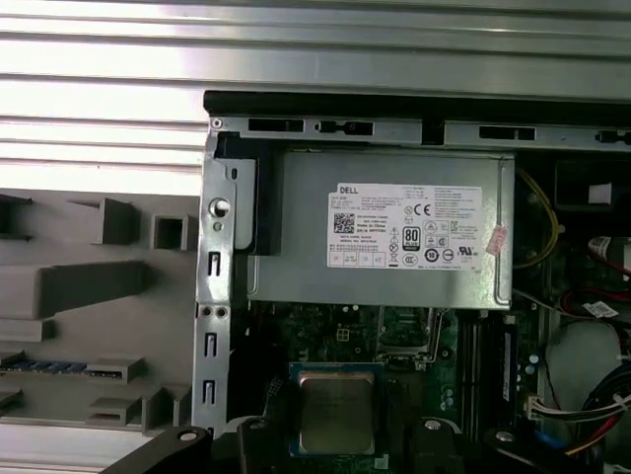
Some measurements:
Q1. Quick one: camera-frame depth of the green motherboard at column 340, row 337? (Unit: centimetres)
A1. 33 centimetres

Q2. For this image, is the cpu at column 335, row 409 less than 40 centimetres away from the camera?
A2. yes

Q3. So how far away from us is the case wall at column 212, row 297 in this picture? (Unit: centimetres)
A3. 18 centimetres

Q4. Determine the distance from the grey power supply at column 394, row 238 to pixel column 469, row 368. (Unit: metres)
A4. 0.20 metres

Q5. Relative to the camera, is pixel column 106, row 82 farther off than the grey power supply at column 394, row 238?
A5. yes

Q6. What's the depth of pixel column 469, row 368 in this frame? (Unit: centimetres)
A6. 33 centimetres

